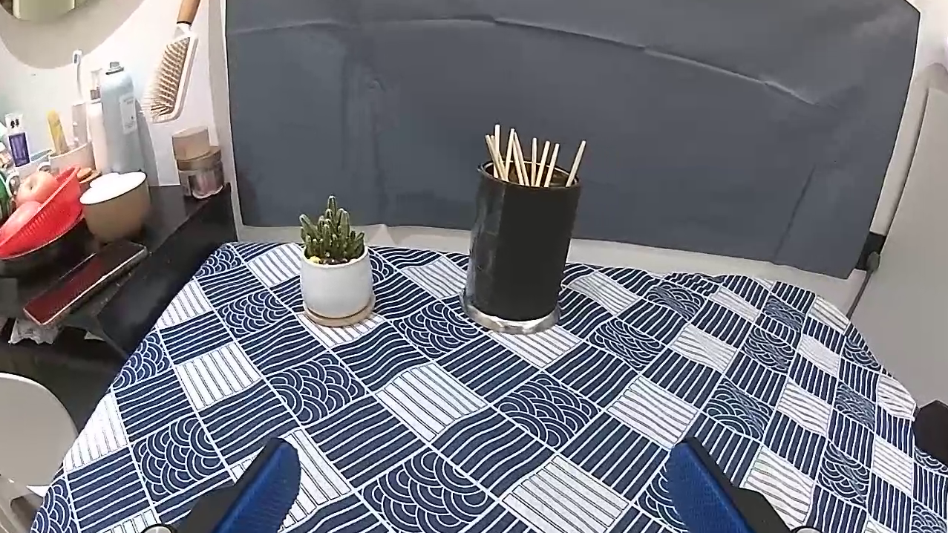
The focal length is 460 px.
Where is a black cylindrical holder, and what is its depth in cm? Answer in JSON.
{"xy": [522, 255], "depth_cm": 45.0}
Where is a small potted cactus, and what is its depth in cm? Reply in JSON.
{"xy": [336, 269], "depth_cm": 42.8}
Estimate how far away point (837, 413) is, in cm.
41.6
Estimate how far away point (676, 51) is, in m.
0.514
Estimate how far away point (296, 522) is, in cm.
28.0
